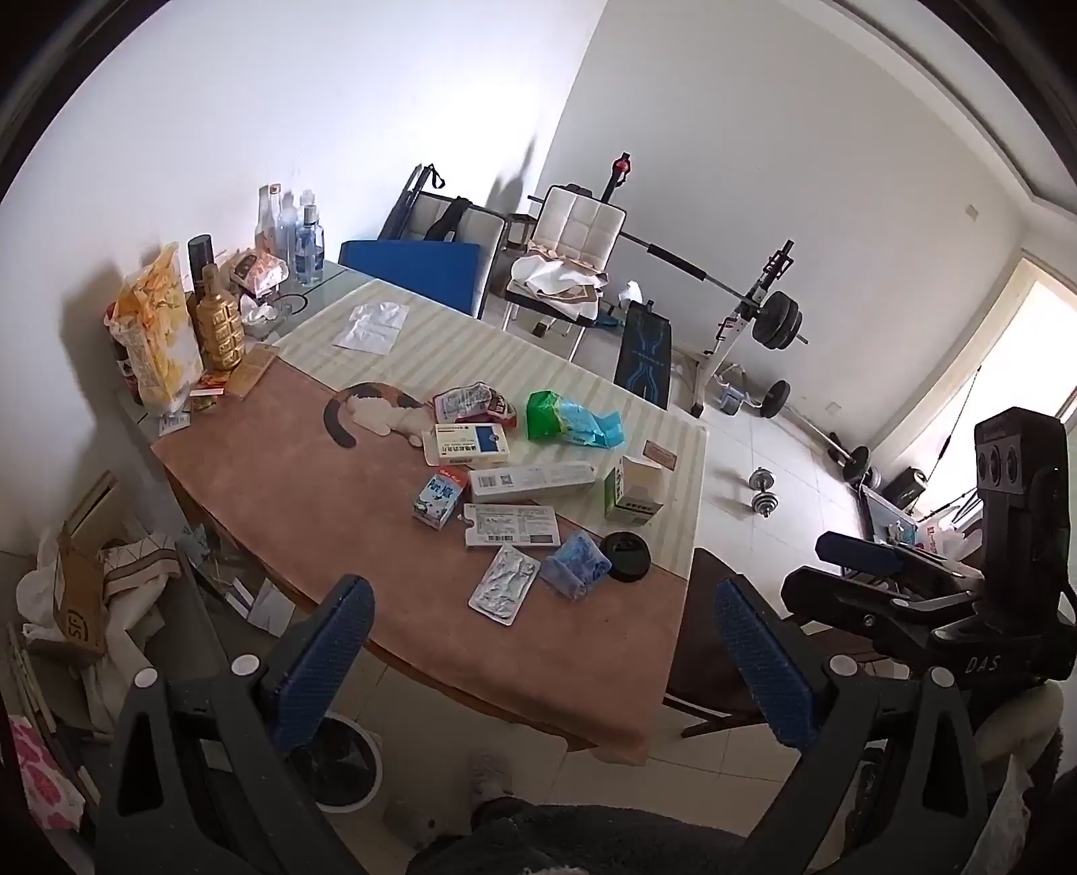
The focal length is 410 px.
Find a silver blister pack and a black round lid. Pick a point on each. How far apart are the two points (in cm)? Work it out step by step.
Silver blister pack: pixel (505, 582), depth ~ 55.0 cm
Black round lid: pixel (625, 554), depth ~ 62.3 cm
Difference in the image plane ~ 18.2 cm
Depth difference = 62.3 - 55.0 = 7.3 cm
Total distance = sqrt(difference in the image plane**2 + depth difference**2) = sqrt(18.2**2 + 7.3**2) = 19.6 cm
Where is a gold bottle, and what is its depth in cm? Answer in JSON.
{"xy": [219, 322], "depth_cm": 53.7}
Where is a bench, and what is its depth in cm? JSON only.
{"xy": [644, 355], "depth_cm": 203.5}
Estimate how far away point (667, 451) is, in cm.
82.9
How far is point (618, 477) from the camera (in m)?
0.660
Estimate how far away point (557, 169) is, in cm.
200.7
